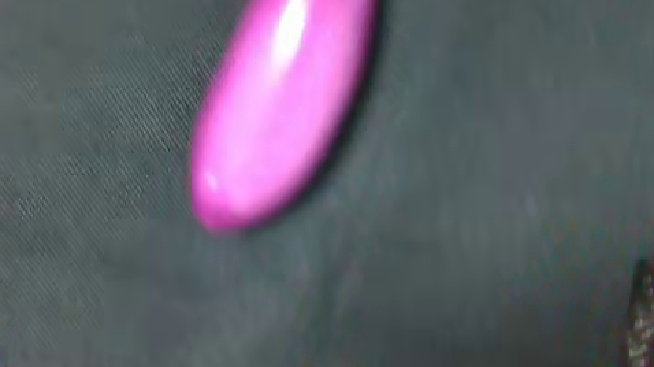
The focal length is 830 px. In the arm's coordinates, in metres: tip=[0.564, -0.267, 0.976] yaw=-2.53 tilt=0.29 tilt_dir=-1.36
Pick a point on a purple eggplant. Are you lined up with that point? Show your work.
Purple eggplant: pixel (301, 47)
Where the gripper would land: (204, 116)
Offset right in the picture ≈ 0.036 m
Offset up in the picture ≈ 0.029 m
Picture right, in the arm's axes = (cos(yaw), sin(yaw)) = (cos(-2.53), sin(-2.53)) = (-0.819, -0.574)
Picture up, in the arm's axes = (-sin(yaw), cos(yaw)) = (0.574, -0.819)
Move = offset right * picture right + offset up * picture up = 0.036 * (-0.819, -0.574) + 0.029 * (0.574, -0.819) = (-0.013, -0.044) m
New position = tip + move = (0.564, -0.267) + (-0.013, -0.044) = (0.551, -0.311) m
Distance to move = sqrt((-0.013)^2 + (-0.044)^2) = 0.046 m
Lined up (within 0.02 m)? 0.046 >= 0.02, so no
